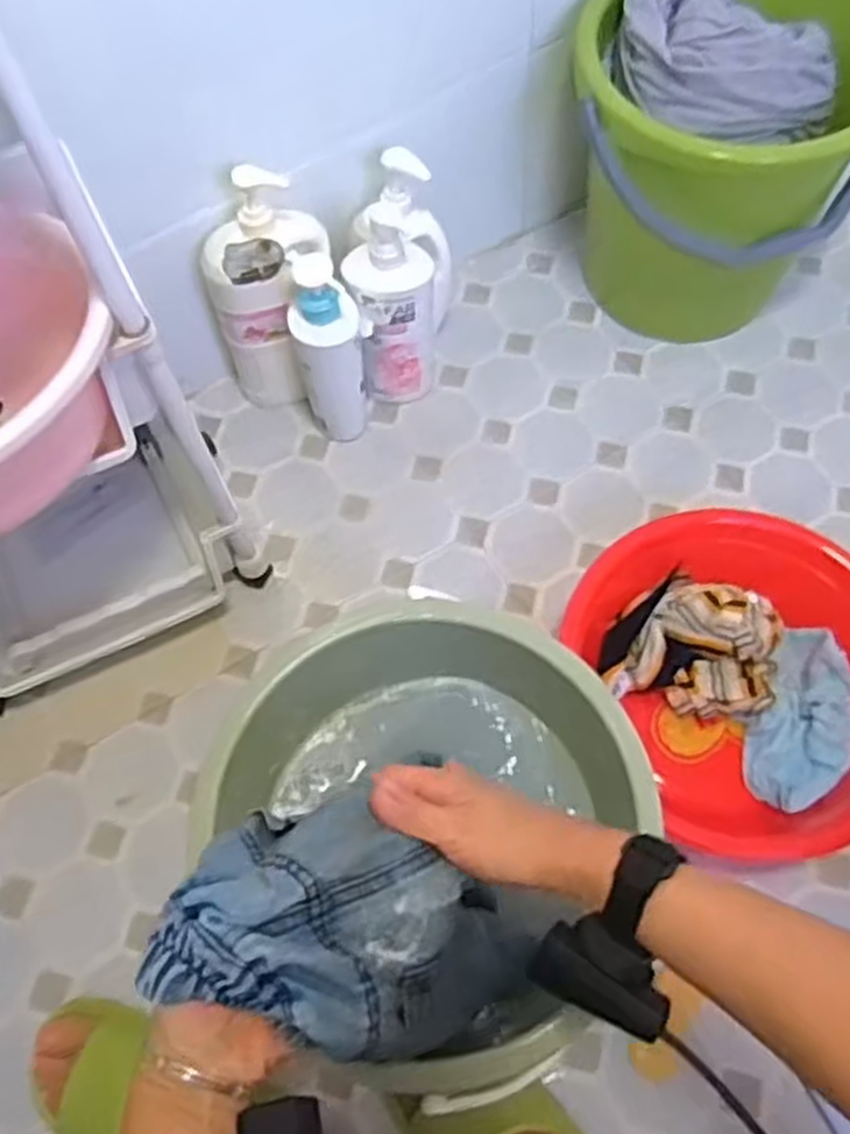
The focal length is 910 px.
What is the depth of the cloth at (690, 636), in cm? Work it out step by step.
Edges: (601, 646), (773, 692)
Real size ≈ 17.9 cm
Size in pixels = √((773 - 601)² + (692 - 646)²) = 178 px
Distance = focal length · real size / size in pixels = 910 · 17.9 / 178 = 91.5 cm
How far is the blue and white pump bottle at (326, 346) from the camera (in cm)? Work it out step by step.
Edges: (308, 252), (355, 439)
Real size ≈ 20.8 cm
Size in pixels = √((355 - 308)² + (439 - 252)²) = 193 px
Distance = focal length · real size / size in pixels = 910 · 20.8 / 193 = 98.1 cm
